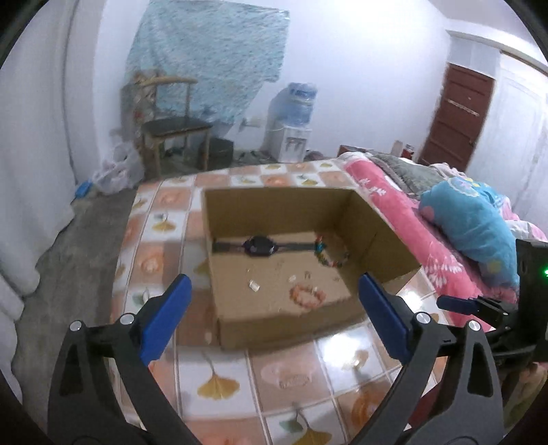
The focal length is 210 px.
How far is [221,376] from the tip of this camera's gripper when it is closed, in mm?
194

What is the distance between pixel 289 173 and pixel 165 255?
18.06 inches

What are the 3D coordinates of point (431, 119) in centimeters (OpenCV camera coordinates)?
(224.9, -142.3, 216.7)

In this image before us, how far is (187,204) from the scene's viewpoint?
45.7cm

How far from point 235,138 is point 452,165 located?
8.999 feet

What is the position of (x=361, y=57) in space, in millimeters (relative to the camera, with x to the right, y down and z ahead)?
(859, -1620, 1532)

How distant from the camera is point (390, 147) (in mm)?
2314

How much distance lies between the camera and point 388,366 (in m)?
0.234

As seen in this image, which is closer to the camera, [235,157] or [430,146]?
[235,157]

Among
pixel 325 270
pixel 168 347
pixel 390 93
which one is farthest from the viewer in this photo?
pixel 390 93

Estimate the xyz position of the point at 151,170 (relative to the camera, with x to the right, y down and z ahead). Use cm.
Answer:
(-94.1, -35.9, 136.3)

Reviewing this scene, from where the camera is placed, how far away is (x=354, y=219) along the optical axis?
16.47 inches

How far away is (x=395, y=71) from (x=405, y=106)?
1.600 ft

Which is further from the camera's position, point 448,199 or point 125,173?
point 125,173

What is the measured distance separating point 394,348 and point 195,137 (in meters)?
1.767

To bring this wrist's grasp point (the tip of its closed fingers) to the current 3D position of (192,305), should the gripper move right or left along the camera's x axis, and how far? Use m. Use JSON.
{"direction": "left", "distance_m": 0.124}

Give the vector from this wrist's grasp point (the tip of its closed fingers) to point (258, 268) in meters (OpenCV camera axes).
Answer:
(-0.030, 0.053, 0.224)

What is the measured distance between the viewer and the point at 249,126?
71.27 inches

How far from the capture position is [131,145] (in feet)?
4.217

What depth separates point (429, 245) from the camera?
0.458 metres

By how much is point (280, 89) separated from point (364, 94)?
928 mm

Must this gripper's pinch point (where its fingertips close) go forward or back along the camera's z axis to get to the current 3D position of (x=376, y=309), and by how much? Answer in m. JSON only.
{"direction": "back", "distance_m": 0.046}

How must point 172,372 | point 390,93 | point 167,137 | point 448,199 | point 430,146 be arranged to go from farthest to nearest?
point 430,146 → point 390,93 → point 167,137 → point 448,199 → point 172,372

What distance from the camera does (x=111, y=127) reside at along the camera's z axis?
1.145 meters

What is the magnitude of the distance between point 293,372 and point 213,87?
1.898 meters

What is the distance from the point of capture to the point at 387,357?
0.813 feet

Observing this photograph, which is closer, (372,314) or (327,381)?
(372,314)
